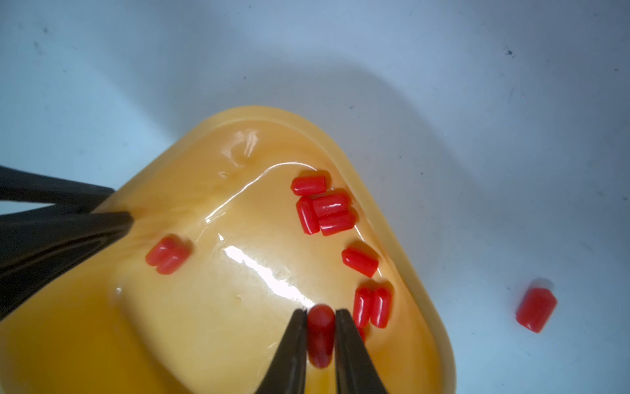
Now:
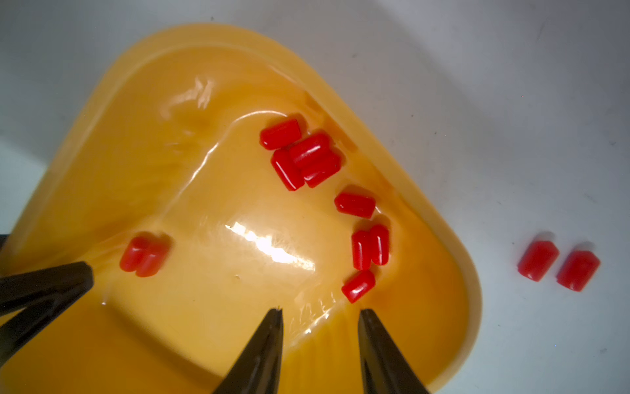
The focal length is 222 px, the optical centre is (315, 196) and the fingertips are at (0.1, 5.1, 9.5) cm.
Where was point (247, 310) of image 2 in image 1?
[239, 334]
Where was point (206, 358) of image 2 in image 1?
[189, 371]
